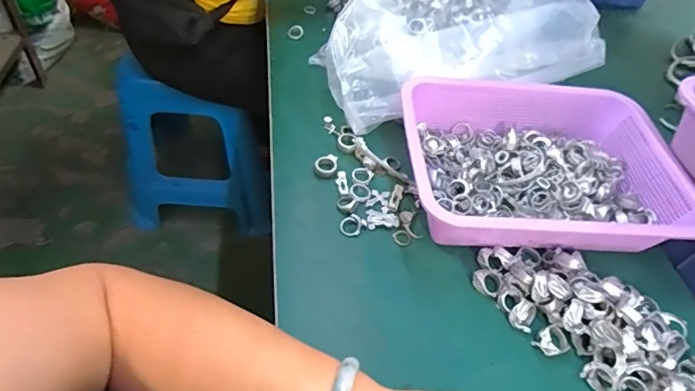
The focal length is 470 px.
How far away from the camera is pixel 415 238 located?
0.507 meters

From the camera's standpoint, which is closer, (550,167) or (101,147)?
(550,167)

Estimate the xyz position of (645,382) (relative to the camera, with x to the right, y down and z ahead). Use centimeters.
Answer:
(26.2, 16.5, 41.9)

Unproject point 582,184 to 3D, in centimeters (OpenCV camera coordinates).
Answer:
(25.8, -1.3, 51.9)

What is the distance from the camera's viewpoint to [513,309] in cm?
45.0

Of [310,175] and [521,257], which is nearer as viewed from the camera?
[521,257]

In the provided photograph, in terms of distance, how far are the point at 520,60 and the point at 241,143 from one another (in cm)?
71.0

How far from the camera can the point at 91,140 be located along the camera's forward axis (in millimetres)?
1449

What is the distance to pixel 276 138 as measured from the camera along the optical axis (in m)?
0.570

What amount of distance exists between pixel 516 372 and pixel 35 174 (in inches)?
56.21

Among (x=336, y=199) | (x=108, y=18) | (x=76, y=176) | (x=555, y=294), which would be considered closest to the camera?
(x=555, y=294)

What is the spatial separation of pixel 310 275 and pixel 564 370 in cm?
25.0

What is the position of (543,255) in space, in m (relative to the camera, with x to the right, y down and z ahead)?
(0.211, 0.064, 0.508)

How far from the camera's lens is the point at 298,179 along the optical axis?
1.755ft

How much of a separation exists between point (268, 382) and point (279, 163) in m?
0.313

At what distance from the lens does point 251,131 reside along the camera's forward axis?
3.621 ft

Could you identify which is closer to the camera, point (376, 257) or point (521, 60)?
point (376, 257)

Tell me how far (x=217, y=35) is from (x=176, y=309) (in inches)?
26.80

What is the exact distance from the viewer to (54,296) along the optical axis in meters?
0.270

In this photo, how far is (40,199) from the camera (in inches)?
52.27

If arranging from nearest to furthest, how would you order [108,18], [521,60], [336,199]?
1. [336,199]
2. [521,60]
3. [108,18]

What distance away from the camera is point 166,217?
127.3 cm

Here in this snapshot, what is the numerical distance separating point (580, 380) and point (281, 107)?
0.452m
